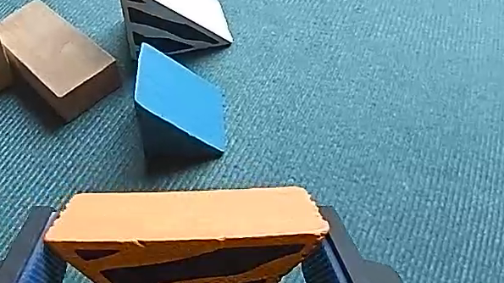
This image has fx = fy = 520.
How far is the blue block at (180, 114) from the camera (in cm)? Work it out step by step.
Physical span ~ 3.4 cm
Edge pixels: (180, 63), (180, 158)
Span in pixels = 158 - 63 = 95 px
Distance = focal length * physical span / span in pixels = 520 * 3.4 / 95 = 18.6 cm
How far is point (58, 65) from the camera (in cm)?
19.6
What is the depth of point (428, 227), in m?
0.153
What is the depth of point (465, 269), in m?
0.141
